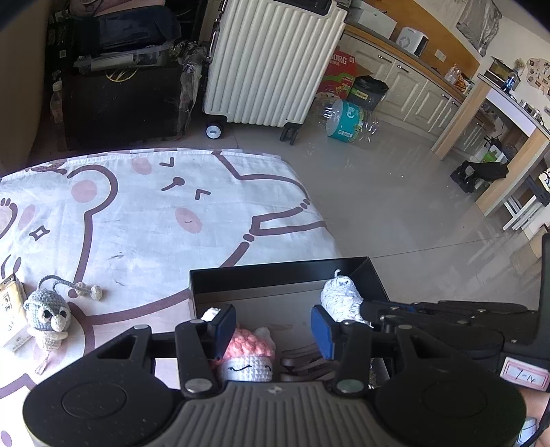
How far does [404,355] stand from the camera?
0.072 m

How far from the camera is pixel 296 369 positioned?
0.682ft

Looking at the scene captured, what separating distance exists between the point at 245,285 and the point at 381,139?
128.6cm

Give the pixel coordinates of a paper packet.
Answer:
[9,309]

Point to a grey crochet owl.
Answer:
(46, 318)

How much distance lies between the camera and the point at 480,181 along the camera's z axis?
130.1 centimetres

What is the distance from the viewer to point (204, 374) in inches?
2.59

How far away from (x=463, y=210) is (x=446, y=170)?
44.3cm

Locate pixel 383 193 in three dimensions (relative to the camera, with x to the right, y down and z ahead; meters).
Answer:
(0.395, -0.214, 0.858)

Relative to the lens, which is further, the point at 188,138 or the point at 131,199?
the point at 188,138

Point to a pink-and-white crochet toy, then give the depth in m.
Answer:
[248,358], 0.184 m

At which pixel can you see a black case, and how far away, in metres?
(120,103), 0.495 metres

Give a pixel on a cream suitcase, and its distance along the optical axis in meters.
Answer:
(268,62), 0.586 meters

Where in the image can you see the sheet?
(138,213)

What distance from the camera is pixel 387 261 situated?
0.657m

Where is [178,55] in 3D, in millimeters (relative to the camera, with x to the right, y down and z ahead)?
(-300, -612, 586)

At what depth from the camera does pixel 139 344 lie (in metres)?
0.077

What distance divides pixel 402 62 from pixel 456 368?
1.685 metres

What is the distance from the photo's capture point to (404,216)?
81.9 centimetres

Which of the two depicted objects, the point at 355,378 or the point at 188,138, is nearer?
the point at 355,378

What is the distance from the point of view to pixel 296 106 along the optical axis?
2.423 ft

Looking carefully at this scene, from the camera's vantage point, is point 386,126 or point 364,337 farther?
point 386,126

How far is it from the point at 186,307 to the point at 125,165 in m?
0.254
